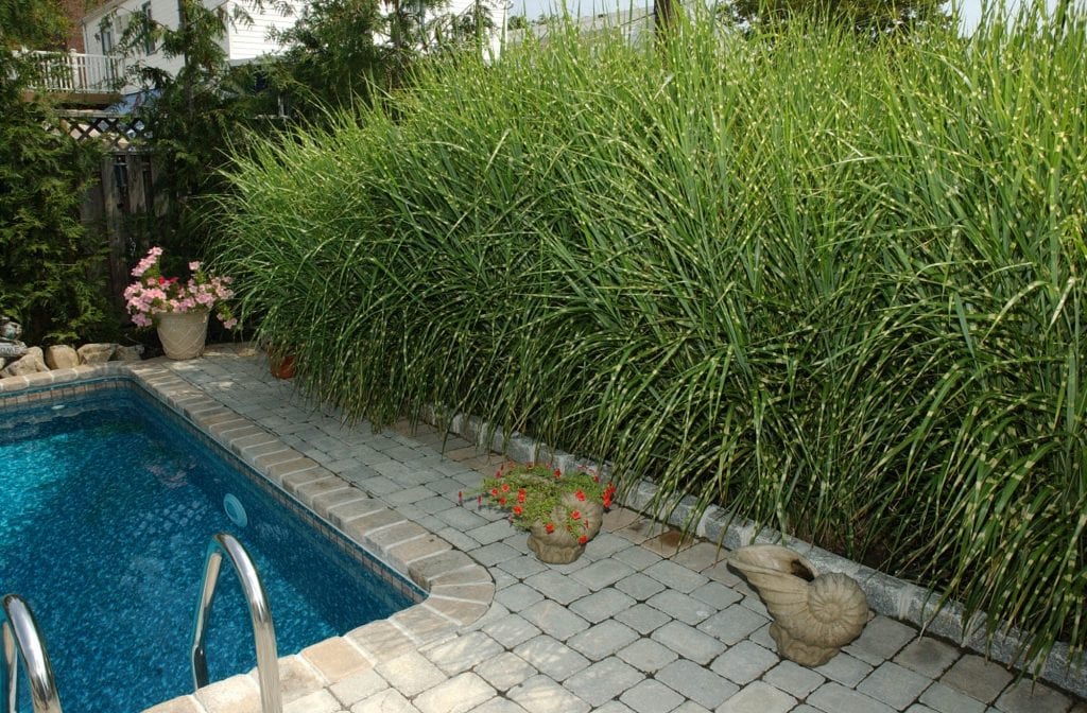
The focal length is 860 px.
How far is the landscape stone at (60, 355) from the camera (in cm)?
740.6
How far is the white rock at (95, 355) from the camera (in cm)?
752.0
